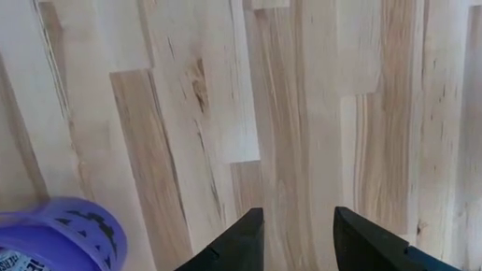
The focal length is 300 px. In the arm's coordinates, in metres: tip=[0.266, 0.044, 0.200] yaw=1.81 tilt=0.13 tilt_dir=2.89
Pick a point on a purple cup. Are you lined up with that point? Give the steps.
Purple cup: at (66, 233)
Where the gripper would land: (273, 136)
Error right in the image ~ -0.171 m
Error up in the image ~ -0.066 m
Image right, in the arm's axes = (cos(yaw), sin(yaw)) = (cos(1.81), sin(1.81)) = (-0.237, 0.972)
Image up, in the arm's axes = (-sin(yaw), cos(yaw)) = (-0.972, -0.237)
Move = error right * image right + error up * image up = -0.171 * (-0.237, 0.972) + (-0.066) * (-0.972, -0.237) = (0.105, -0.151) m
New position = tip + move = (0.266, 0.044) + (0.105, -0.151) = (0.371, -0.107) m
Distance to move = sqrt(0.105**2 + (-0.151)**2) = 0.184 m
Lined up (within 0.02 m)? 0.184 >= 0.02, so no
